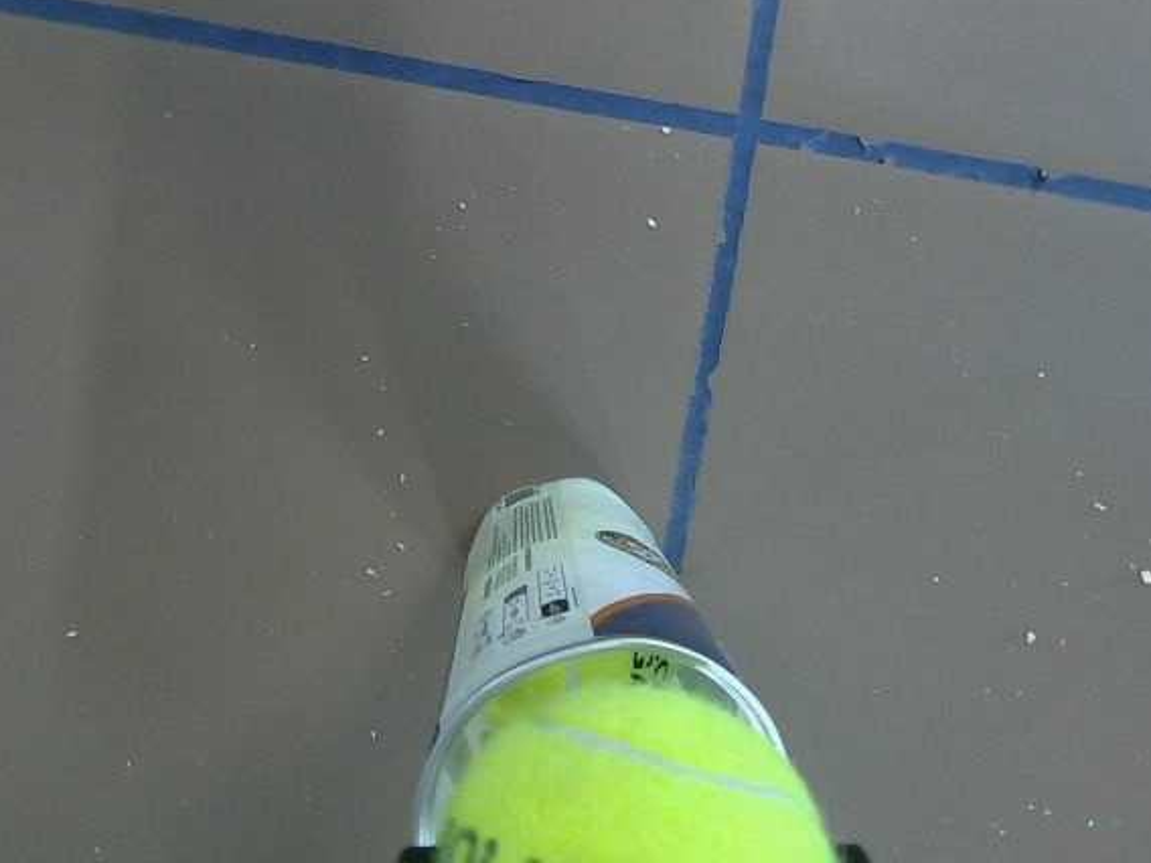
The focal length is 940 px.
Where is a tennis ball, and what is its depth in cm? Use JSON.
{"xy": [621, 772], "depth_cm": 14.4}
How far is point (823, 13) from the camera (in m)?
0.383
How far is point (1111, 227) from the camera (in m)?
0.396
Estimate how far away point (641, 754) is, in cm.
14.9
